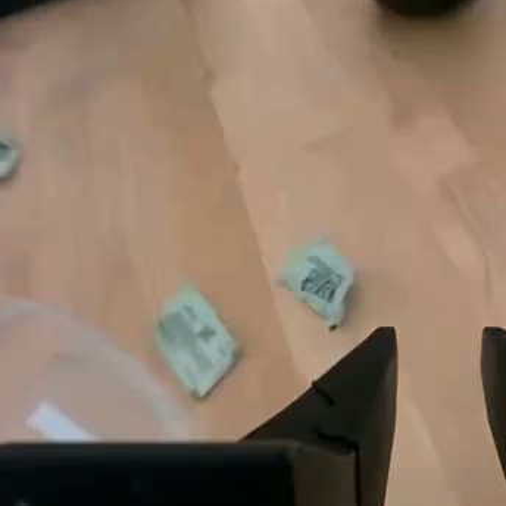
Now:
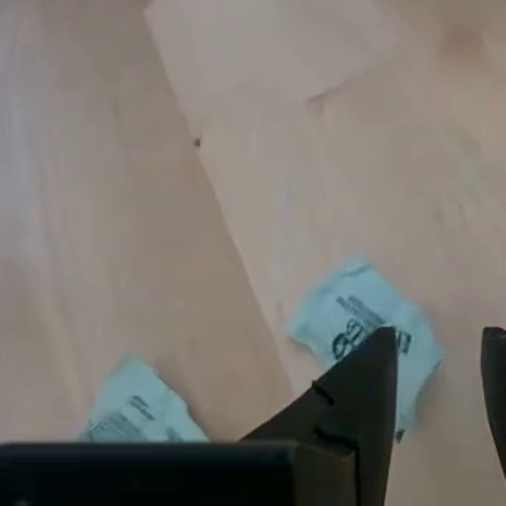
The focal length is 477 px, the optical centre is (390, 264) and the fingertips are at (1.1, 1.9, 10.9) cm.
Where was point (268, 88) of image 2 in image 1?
[283, 137]
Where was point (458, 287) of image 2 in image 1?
[379, 257]
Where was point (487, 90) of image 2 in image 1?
[413, 147]
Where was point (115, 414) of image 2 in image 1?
[175, 312]
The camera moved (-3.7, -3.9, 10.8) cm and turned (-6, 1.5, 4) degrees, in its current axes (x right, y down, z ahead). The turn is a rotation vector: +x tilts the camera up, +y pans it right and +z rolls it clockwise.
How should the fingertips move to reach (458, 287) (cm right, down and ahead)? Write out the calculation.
In image 1: (379, 257)
Lens distortion: small
Corrected for the turn = (379, 257) rotated by (6, -1.5, -4) degrees = (364, 208)
Shift in x = 364 - 458 = -94 px
Pixels from centre = 364 - 390 = -26 px
Depth = (focal length × move right - pixels from centre × move ahead) / shift = (477 × (-3.7) - (-26) × 10.8) / (-94) = (-1764.9 - (-280.8)) / (-94) = -1484.1 / (-94) = 15.8 cm
Right of the camera = (x - centre x) × depth / focal length = (458 - 390) × 15.8 / 477 = 2.3 cm
Down from the camera = (y - centre y) × depth / focal length = (287 - 264) × 15.8 / 477 = 0.8 cm
From the fingertips = (right, down, depth) - fingertips = (2.3, 0.8, 15.8) - (1.1, 1.9, 10.9) = (1.2, -1.1, 4.9) cm
Is that point where the fingertips would close? no
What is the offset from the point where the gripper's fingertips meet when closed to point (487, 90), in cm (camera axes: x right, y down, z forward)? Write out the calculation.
In image 1: (413, 147)
Lens distortion: small
Corrected for the turn = (413, 147) rotated by (6, -1.5, -4) degrees = (391, 92)
Shift in x = 391 - 487 = -96 px
Pixels from centre = 391 - 390 = 1 px
Depth = (focal length × move right - pixels from centre × move ahead) / shift = (477 × (-3.7) - 1 × 10.8) / (-96) = (-1764.9 - 10.8) / (-96) = -1775.7 / (-96) = 18.5 cm
Right of the camera = (x - centre x) × depth / focal length = (487 - 390) × 18.5 / 477 = 3.8 cm
Down from the camera = (y - centre y) × depth / focal length = (90 - 264) × 18.5 / 477 = -6.7 cm
From the fingertips = (right, down, depth) - fingertips = (3.8, -6.7, 18.5) - (1.1, 1.9, 10.9) = (2.7, -8.6, 7.6) cm
Is that point where the fingertips would close? no
